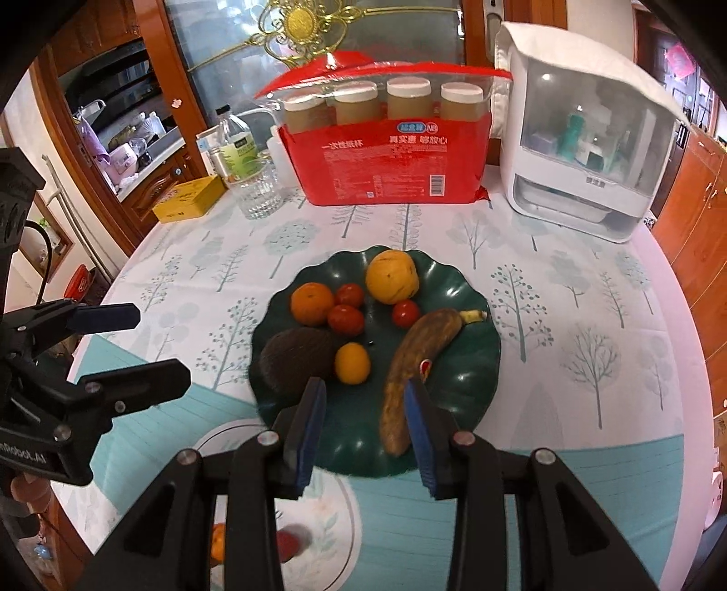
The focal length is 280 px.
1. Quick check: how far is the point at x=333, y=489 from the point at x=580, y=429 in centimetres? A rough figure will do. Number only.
24
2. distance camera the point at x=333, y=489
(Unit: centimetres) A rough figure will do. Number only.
21
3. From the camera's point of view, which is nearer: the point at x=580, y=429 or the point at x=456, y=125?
point at x=580, y=429
